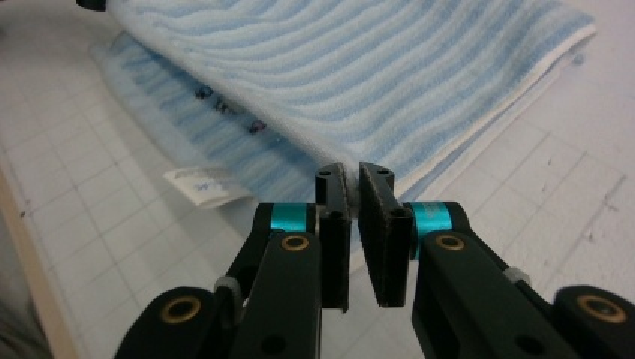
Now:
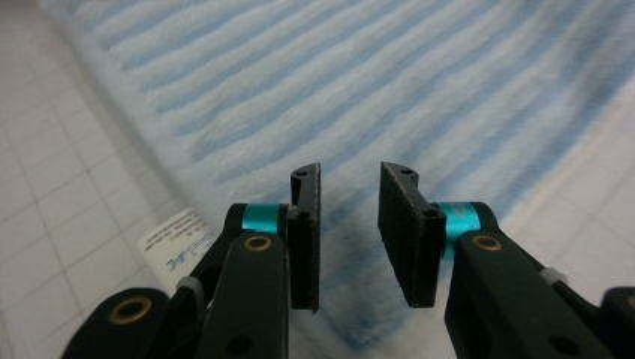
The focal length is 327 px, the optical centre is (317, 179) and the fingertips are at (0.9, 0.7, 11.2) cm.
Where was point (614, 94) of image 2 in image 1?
[531, 68]
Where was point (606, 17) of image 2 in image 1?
[527, 22]
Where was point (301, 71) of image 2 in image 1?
[300, 69]
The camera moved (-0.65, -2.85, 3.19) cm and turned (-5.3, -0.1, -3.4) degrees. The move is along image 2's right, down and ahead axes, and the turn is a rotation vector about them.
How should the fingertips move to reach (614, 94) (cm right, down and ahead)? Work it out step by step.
In image 1: (531, 68)
Lens distortion: small
Without the rotation = (531, 68) rotated by (5.3, 0.1, 3.4) degrees = (547, 47)
Parallax in x = 547 - 614 = -67 px
Pixels from centre = 547 - 317 = 230 px
Depth = (focal length * move right - pixels from centre * move ahead) / parallax = (327 * (-0.65) - 230 * 3.19) / (-67) = (-212.55 - 733.7) / (-67) = -946.25 / (-67) = 14.1 cm
Right of the camera ≈ 13.0 cm
Down from the camera ≈ -3.7 cm
From the fingertips = (right, down, depth) - fingertips = (13.0, -3.7, 14.1) - (0.9, 0.7, 11.2) = (12.1, -4.4, 2.9) cm
Between the fingers? no
